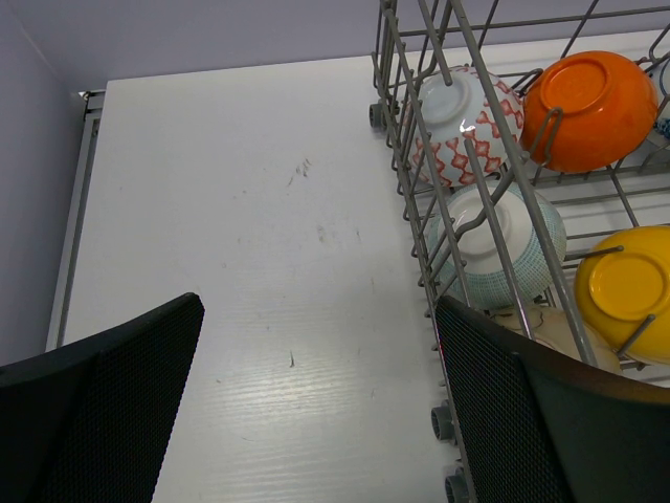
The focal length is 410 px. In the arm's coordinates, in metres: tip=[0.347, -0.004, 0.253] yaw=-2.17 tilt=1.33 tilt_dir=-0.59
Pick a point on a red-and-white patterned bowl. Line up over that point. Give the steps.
Red-and-white patterned bowl: pixel (456, 112)
Where the gripper would land: (332, 392)
Error right in the image ~ 0.104 m
Error up in the image ~ 0.209 m
Image right, in the arm's axes = (cos(yaw), sin(yaw)) = (cos(-2.17), sin(-2.17)) = (-0.564, -0.826)
Image up, in the arm's axes = (-sin(yaw), cos(yaw)) = (0.826, -0.564)
Move = error right * image right + error up * image up = 0.104 * (-0.564, -0.826) + 0.209 * (0.826, -0.564) = (0.114, -0.204) m
Goal = tip + move = (0.347, -0.004) + (0.114, -0.204) = (0.461, -0.208) m
Distance to move = sqrt(0.114**2 + (-0.204)**2) = 0.234 m
Lined up before the move (within 0.02 m)? 0.234 >= 0.02, so no
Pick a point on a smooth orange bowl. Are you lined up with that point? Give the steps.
Smooth orange bowl: pixel (605, 96)
Where the gripper would land: (332, 392)
Error right in the image ~ 0.228 m
Error up in the image ~ 0.220 m
Image right, in the arm's axes = (cos(yaw), sin(yaw)) = (cos(-2.17), sin(-2.17)) = (-0.564, -0.826)
Image up, in the arm's axes = (-sin(yaw), cos(yaw)) = (0.826, -0.564)
Move = error right * image right + error up * image up = 0.228 * (-0.564, -0.826) + 0.220 * (0.826, -0.564) = (0.053, -0.312) m
Goal = tip + move = (0.347, -0.004) + (0.053, -0.312) = (0.400, -0.316) m
Distance to move = sqrt(0.053**2 + (-0.312)**2) = 0.316 m
Lined up (within 0.02 m)? 0.316 >= 0.02, so no
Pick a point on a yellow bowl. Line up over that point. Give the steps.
Yellow bowl: pixel (622, 287)
Where the gripper would land: (332, 392)
Error right in the image ~ 0.214 m
Error up in the image ~ 0.061 m
Image right, in the arm's axes = (cos(yaw), sin(yaw)) = (cos(-2.17), sin(-2.17)) = (-0.564, -0.826)
Image up, in the arm's axes = (-sin(yaw), cos(yaw)) = (0.826, -0.564)
Move = error right * image right + error up * image up = 0.214 * (-0.564, -0.826) + 0.061 * (0.826, -0.564) = (-0.070, -0.211) m
Goal = tip + move = (0.347, -0.004) + (-0.070, -0.211) = (0.277, -0.215) m
Distance to move = sqrt((-0.070)**2 + (-0.211)**2) = 0.222 m
Lined up before the move (within 0.02 m)? 0.222 >= 0.02, so no
